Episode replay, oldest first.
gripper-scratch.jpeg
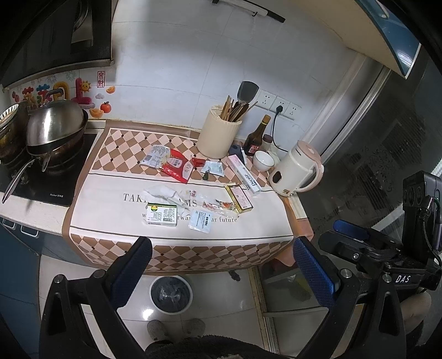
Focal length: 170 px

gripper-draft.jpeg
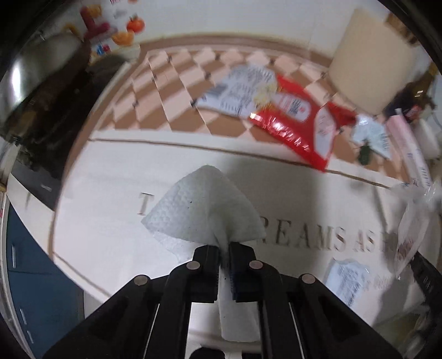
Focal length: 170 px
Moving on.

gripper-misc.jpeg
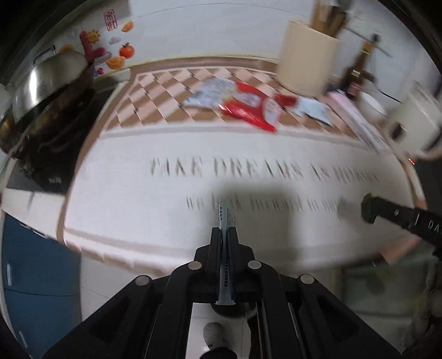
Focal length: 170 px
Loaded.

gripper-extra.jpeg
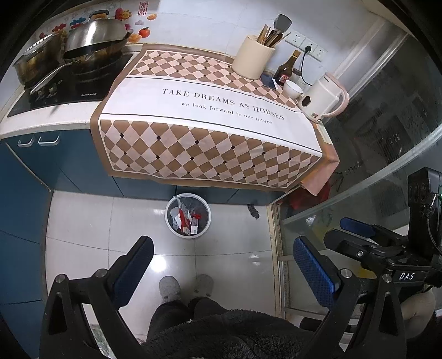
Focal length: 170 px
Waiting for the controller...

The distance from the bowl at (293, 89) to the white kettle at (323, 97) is 17.5 centimeters.
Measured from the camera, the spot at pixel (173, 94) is 51.3 centimeters away.
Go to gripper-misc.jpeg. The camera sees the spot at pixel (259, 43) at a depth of 40.7 centimeters.
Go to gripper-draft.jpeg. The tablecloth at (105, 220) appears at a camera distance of 22.9 centimeters.
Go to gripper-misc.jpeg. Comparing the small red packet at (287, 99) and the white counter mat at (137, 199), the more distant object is the small red packet.
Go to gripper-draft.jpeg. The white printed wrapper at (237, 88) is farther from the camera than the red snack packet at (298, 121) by 4.2 centimeters.
